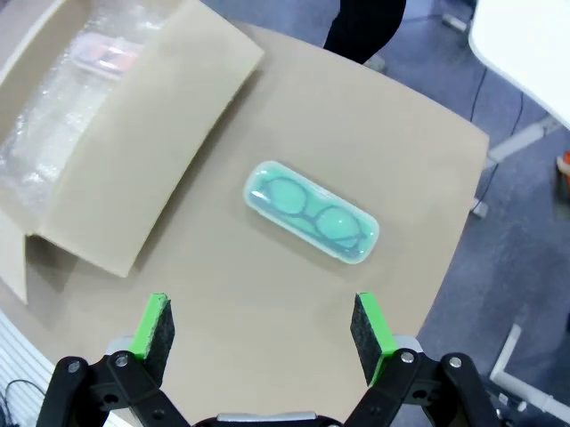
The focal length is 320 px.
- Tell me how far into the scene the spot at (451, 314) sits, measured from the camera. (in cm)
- 122.4 cm
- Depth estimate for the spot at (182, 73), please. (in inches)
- 13.5 in
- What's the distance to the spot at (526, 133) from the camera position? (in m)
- 0.644 m
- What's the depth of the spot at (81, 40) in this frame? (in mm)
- 405 mm
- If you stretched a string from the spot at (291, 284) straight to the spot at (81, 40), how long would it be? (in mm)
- 519 mm
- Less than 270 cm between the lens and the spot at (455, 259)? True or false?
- true
